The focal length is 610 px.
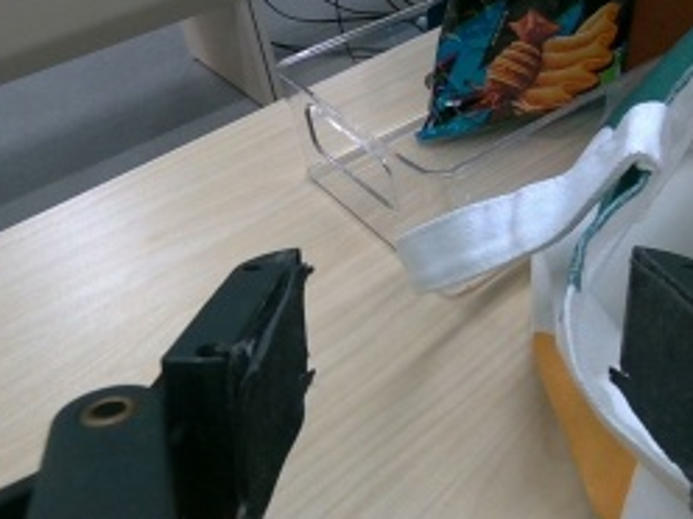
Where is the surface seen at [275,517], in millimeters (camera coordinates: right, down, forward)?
(-27, 102, 244)

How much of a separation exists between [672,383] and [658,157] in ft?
0.28

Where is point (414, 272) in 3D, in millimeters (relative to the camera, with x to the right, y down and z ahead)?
(25, 5, 218)

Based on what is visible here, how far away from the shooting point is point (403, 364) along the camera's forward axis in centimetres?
28.6

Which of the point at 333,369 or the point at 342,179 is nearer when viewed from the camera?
the point at 333,369

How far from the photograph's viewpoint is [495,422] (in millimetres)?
255

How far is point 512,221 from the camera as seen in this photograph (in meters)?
0.19

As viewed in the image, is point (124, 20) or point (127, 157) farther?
point (127, 157)

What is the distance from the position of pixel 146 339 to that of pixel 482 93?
238 millimetres

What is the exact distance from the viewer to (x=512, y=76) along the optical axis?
1.176ft

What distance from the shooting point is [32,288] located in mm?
369

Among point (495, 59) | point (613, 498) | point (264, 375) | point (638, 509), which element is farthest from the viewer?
point (495, 59)

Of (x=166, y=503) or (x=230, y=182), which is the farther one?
(x=230, y=182)

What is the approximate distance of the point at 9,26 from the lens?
4.395ft

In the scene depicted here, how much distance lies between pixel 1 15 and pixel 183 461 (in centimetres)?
151.8

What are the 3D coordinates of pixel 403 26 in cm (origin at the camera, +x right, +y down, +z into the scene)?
(3.8, -15.5, 39.7)

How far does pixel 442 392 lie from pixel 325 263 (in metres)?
0.11

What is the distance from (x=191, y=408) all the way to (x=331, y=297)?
9.96 inches

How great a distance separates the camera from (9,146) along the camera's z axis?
1863 millimetres

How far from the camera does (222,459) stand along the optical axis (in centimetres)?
7.3

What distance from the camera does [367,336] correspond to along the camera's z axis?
0.30 m

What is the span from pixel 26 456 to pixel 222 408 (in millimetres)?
259

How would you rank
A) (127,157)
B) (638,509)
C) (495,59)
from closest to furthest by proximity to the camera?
(638,509), (495,59), (127,157)
